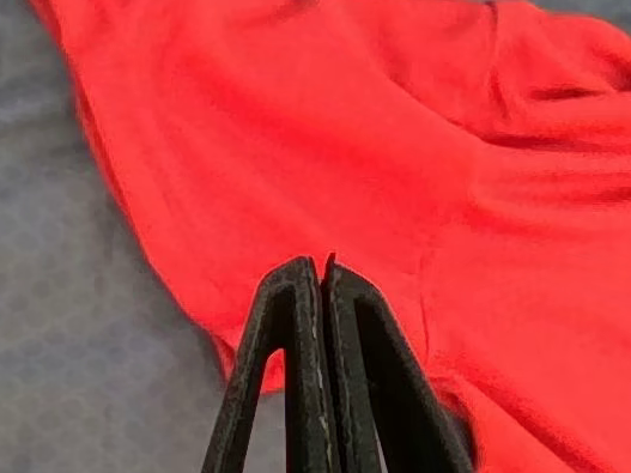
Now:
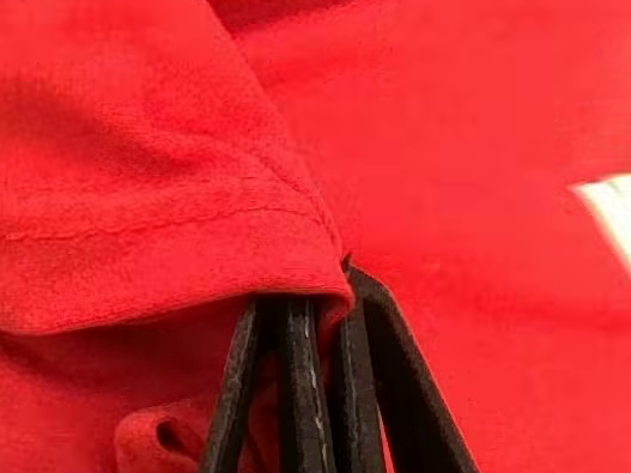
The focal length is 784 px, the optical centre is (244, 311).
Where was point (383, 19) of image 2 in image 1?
out of view
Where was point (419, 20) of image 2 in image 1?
out of view
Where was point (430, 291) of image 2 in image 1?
out of view
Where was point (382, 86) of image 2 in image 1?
out of view
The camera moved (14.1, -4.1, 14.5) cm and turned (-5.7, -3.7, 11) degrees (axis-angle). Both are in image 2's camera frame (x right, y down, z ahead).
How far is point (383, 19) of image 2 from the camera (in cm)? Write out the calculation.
In image 1: out of view, so can't triangulate
Depth by eye ≈ 14.4 cm
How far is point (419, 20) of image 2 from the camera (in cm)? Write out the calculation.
In image 1: out of view, so can't triangulate
Depth by eye ≈ 14.5 cm
